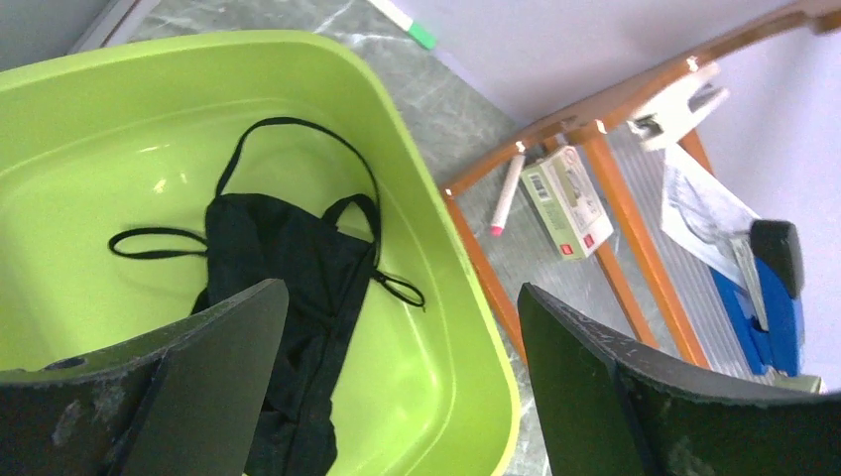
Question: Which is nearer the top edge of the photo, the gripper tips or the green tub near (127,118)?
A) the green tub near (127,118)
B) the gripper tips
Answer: A) the green tub near (127,118)

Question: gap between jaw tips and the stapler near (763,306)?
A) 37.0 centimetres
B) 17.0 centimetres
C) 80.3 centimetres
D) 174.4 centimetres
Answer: A) 37.0 centimetres

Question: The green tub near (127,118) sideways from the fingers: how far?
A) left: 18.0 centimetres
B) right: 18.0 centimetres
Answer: A) left: 18.0 centimetres

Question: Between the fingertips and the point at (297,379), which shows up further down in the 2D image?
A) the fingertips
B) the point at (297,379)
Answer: B) the point at (297,379)

